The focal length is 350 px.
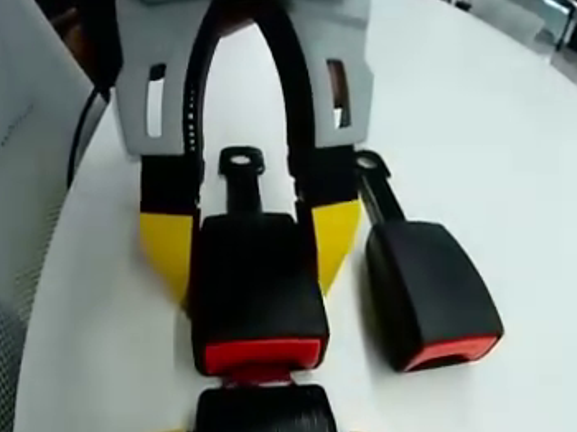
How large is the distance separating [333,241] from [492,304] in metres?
0.087

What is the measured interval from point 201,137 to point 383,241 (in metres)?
0.103

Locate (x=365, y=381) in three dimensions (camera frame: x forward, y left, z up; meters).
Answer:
(0.147, -0.037, -0.076)

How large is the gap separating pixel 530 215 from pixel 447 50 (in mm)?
494

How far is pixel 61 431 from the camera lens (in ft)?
0.356

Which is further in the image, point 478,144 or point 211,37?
point 478,144

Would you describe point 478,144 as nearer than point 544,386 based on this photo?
No

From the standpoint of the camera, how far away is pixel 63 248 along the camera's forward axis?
178mm

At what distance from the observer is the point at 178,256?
142 millimetres

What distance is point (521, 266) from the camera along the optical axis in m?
0.215

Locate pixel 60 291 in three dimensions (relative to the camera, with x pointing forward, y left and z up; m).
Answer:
(0.158, 0.124, -0.037)

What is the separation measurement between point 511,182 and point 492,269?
0.443 feet

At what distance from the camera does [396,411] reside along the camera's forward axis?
0.453 feet

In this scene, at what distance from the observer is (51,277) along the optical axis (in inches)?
6.41

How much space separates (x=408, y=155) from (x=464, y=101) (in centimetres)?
21.2

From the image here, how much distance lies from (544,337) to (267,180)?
0.217m

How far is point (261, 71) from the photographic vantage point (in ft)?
1.219

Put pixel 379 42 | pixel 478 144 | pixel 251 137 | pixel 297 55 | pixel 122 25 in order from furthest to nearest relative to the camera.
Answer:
pixel 379 42
pixel 478 144
pixel 251 137
pixel 297 55
pixel 122 25

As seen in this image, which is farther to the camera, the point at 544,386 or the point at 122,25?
the point at 544,386

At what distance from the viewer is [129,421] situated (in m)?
0.119

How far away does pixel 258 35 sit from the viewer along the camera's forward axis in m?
0.479

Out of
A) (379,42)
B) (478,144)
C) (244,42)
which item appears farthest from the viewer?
(379,42)

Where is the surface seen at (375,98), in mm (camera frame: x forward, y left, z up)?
(356, -94, 129)
